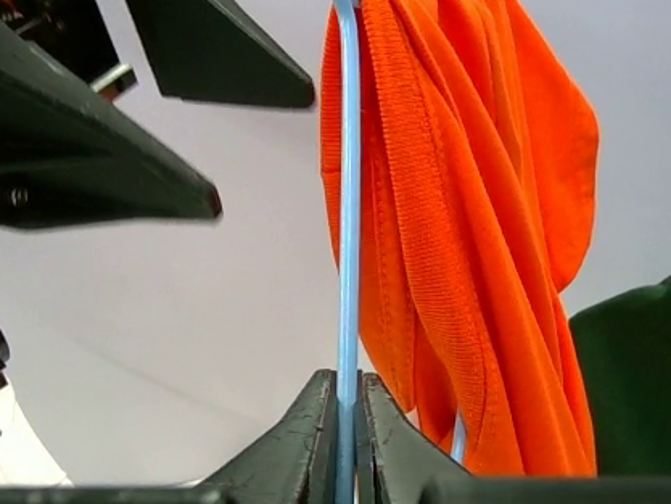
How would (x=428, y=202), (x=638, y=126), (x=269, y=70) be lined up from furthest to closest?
(x=638, y=126) → (x=269, y=70) → (x=428, y=202)

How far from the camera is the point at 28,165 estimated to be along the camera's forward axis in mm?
208

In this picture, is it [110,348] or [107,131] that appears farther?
[110,348]

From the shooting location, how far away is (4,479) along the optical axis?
1.465 ft

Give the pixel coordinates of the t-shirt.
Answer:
(480, 202)

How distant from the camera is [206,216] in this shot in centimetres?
20.5

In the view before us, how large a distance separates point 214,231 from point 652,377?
18.04 inches

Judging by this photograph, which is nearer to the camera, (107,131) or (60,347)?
(107,131)

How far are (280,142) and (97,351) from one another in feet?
1.067

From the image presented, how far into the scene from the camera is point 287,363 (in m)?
0.761

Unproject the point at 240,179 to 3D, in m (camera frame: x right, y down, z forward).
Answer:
(-0.100, -0.075, 0.677)

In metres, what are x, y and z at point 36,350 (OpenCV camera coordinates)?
(-0.346, 0.114, 0.729)

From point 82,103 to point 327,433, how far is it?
0.136 metres

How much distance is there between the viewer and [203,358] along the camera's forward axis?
0.750 m

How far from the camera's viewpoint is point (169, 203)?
0.672 ft

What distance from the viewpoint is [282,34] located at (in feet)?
2.029

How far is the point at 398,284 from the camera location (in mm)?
183

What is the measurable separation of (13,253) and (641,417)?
0.626 meters

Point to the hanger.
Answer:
(348, 153)
